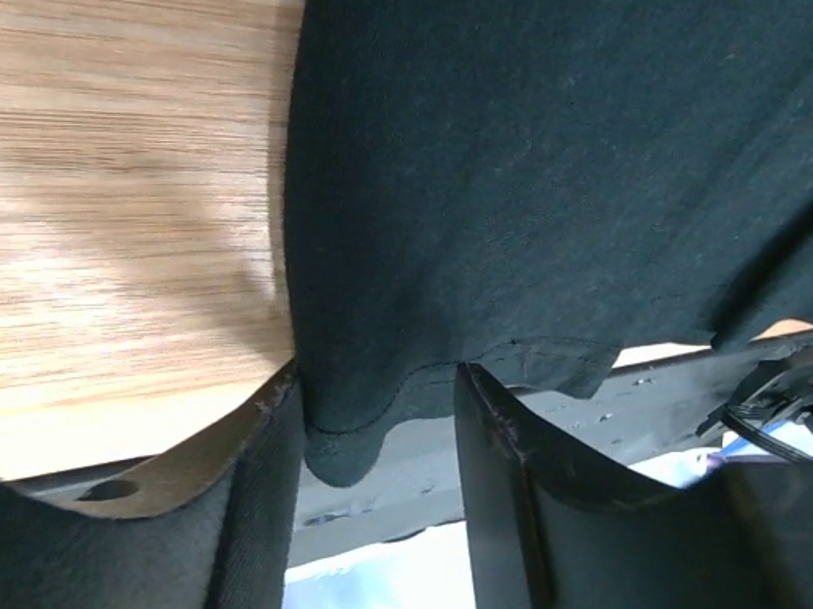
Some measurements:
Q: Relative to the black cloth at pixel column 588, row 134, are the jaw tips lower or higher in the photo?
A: The jaw tips are lower in the photo.
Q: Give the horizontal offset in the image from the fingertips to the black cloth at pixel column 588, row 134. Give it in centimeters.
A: I'd say 4.0 centimeters right.
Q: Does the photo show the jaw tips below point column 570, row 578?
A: No.
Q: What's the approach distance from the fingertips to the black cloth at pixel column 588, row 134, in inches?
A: Around 0.7 inches forward.
